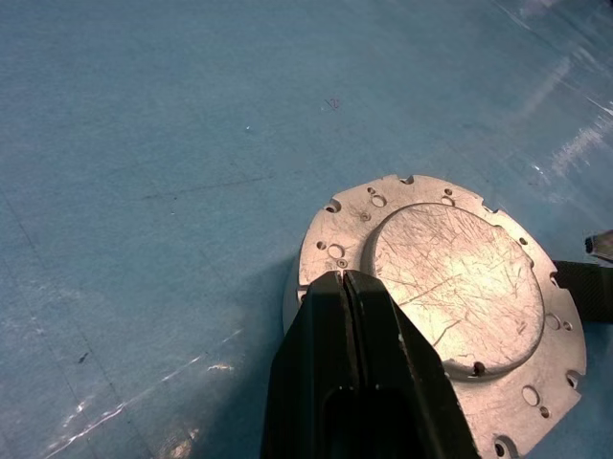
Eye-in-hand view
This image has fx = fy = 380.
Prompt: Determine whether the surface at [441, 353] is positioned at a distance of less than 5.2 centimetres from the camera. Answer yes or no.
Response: no

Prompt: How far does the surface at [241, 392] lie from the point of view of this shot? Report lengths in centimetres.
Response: 11.5 centimetres

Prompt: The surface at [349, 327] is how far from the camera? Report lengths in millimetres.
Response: 73 millimetres

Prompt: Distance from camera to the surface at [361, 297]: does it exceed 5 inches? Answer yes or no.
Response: no

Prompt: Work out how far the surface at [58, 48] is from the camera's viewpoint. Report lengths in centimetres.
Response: 16.8 centimetres

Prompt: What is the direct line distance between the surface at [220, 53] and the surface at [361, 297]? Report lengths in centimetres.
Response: 17.7 centimetres

